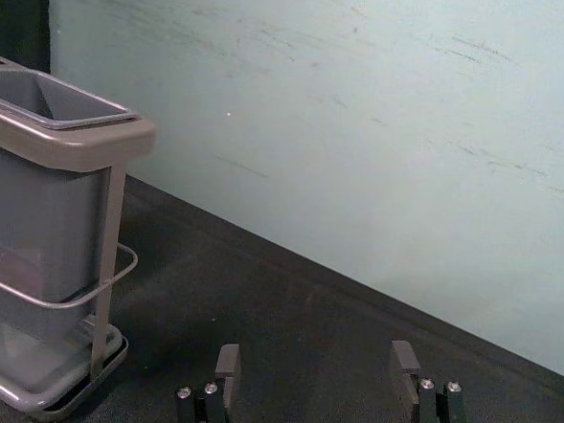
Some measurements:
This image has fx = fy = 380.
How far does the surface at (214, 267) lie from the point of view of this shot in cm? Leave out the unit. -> 36
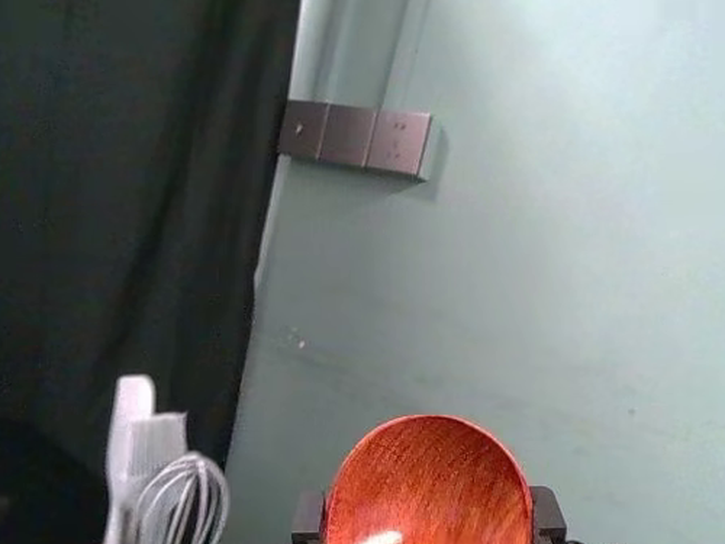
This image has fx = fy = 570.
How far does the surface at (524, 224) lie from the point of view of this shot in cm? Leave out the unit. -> 75
